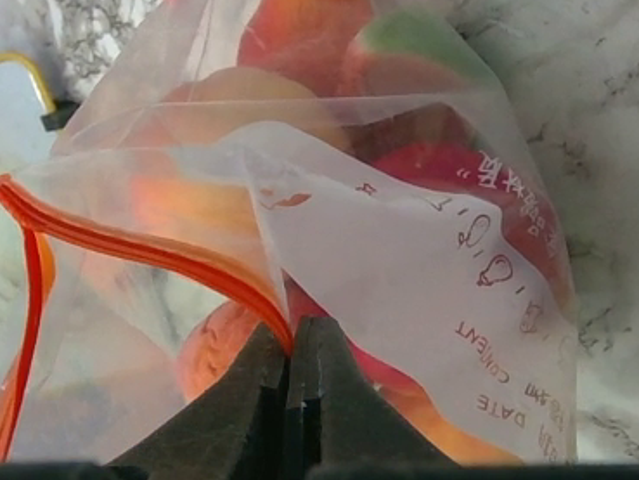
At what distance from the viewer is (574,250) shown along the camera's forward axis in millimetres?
308

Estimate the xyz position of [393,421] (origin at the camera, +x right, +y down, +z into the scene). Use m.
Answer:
(0.009, 0.022, 0.091)

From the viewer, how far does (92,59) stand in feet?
1.77

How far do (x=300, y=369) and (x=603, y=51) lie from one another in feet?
0.63

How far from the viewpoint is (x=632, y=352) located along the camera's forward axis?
31.1 cm

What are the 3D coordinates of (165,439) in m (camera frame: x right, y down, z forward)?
(-0.018, 0.023, 0.087)

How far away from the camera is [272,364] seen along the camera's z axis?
11.6 centimetres

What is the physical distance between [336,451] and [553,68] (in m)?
0.23

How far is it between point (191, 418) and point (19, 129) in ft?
1.80

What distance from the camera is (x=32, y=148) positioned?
59.3 cm

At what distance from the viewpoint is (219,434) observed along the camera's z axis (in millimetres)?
88

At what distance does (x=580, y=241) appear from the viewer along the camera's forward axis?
0.992ft

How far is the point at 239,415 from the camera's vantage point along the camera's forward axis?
3.68 inches

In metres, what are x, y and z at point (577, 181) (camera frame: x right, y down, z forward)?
(0.100, -0.023, 0.289)

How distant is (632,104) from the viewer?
0.26 meters
